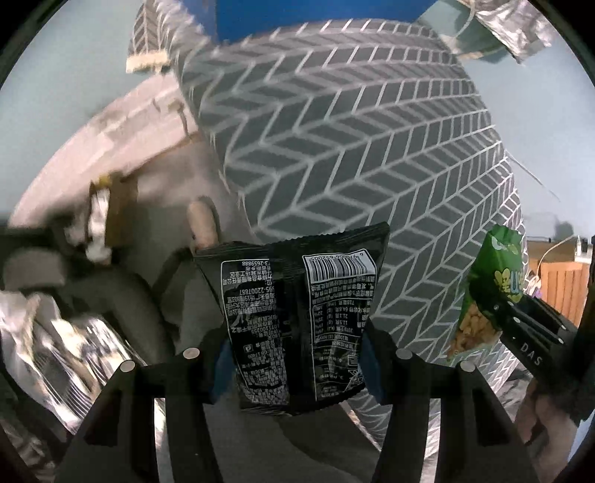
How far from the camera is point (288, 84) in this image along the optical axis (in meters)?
0.133

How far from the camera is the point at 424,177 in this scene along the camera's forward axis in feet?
0.528

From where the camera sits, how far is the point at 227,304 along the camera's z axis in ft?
0.290

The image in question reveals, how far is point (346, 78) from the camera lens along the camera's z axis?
0.142 metres

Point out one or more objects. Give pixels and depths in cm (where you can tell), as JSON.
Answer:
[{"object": "wooden cabinet", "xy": [558, 286]}, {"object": "grey cloth", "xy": [353, 149], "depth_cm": 14.6}, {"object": "black snack bag", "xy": [298, 312], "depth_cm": 9.1}, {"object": "green bag", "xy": [499, 254]}, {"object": "brown carton", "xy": [115, 212], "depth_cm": 56.4}]

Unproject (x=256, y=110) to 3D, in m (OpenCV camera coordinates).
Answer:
(-0.026, -0.092, 0.130)

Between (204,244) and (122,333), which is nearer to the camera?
(122,333)

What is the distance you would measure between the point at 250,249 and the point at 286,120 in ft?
0.311

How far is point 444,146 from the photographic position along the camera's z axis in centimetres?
16.7

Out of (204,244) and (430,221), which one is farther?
(204,244)

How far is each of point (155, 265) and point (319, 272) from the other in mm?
813

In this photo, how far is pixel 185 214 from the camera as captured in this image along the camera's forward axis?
0.747 m

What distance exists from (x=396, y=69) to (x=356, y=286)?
21.1cm

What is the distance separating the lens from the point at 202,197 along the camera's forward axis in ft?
2.473

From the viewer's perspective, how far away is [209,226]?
28.08 inches

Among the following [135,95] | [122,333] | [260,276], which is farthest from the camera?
[135,95]

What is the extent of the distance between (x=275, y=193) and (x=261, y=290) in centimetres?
6.9

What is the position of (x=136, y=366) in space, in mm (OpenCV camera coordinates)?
(-61, 44, 63)
